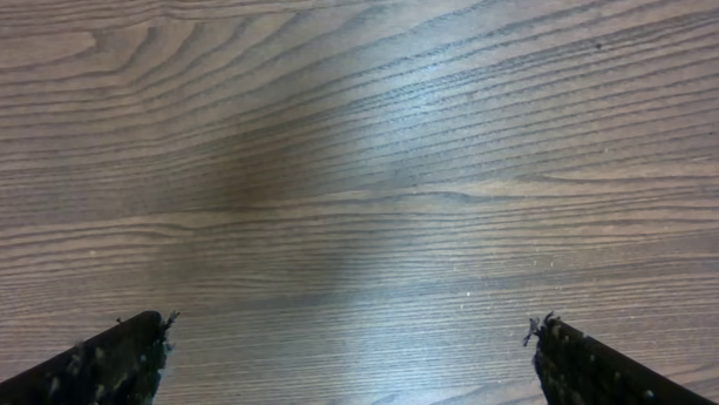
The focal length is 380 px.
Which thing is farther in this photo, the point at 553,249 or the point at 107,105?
the point at 553,249

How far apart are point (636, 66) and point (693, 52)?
0.04 meters

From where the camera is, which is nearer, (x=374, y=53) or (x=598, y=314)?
(x=374, y=53)

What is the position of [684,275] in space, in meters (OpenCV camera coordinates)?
(0.243, 0.055, 0.285)

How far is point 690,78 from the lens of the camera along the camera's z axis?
255 millimetres

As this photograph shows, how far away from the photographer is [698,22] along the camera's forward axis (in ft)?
0.81

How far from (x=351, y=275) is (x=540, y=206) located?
0.14 metres

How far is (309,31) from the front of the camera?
244mm

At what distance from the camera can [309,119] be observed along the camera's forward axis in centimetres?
25.5

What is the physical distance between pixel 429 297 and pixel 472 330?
0.142 feet

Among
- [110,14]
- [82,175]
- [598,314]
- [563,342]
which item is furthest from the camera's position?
[598,314]

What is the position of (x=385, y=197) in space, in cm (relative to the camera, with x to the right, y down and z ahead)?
(1.8, -0.3, 26.7)

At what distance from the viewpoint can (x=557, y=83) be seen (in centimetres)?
25.4

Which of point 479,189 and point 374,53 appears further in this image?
point 479,189

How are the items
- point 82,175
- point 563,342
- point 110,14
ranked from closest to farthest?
point 563,342
point 110,14
point 82,175

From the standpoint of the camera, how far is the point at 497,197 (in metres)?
0.27

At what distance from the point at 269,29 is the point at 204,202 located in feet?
0.41

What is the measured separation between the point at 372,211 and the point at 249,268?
98mm

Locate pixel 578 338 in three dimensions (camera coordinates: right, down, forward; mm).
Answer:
(47, 29, 82)

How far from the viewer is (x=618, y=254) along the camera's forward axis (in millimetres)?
280

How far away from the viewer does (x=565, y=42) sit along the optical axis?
9.79 inches

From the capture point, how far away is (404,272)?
279mm

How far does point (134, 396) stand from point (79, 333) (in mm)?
265
